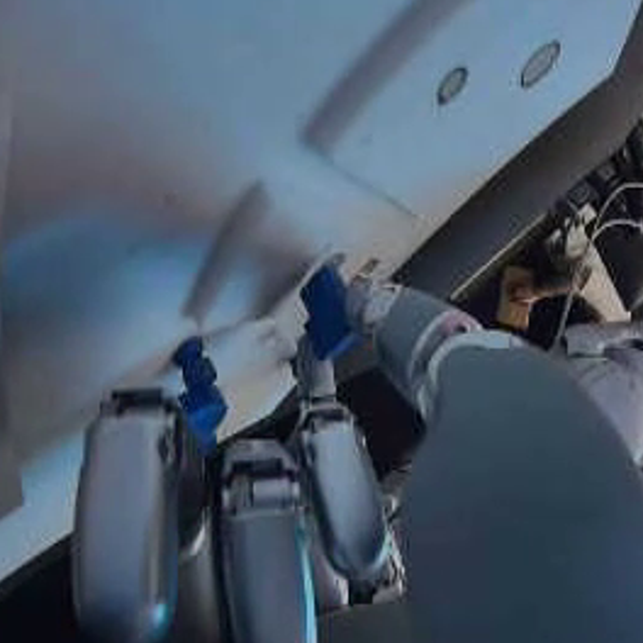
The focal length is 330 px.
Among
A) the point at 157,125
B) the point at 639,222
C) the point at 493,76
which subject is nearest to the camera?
the point at 157,125

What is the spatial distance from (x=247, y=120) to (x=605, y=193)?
0.726 meters

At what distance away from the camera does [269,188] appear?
0.332ft

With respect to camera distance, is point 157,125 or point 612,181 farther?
point 612,181

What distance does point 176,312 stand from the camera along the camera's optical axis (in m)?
0.118

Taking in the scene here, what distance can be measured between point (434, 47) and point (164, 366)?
0.135m

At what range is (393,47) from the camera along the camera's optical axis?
0.081 metres

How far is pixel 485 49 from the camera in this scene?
0.088 m

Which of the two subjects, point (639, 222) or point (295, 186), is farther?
point (639, 222)

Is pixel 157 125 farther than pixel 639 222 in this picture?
No

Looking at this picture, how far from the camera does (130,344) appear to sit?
0.109 meters

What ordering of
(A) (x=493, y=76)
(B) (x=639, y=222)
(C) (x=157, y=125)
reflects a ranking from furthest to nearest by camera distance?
(B) (x=639, y=222), (A) (x=493, y=76), (C) (x=157, y=125)

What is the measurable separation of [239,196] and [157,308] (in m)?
0.041

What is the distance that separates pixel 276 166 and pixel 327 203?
31 mm

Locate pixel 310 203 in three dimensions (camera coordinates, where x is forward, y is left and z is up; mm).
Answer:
(118, 5, 34)

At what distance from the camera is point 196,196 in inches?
3.41

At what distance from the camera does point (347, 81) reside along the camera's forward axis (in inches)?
3.38

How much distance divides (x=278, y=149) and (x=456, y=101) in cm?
6.5

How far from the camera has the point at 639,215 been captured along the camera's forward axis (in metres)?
0.447

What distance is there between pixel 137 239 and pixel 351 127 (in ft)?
0.205

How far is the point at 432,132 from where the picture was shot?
11.6 cm

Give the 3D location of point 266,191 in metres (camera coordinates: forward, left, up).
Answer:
(0.101, 0.017, 0.032)

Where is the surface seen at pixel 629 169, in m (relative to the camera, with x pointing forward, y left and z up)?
(0.441, -0.567, 0.281)
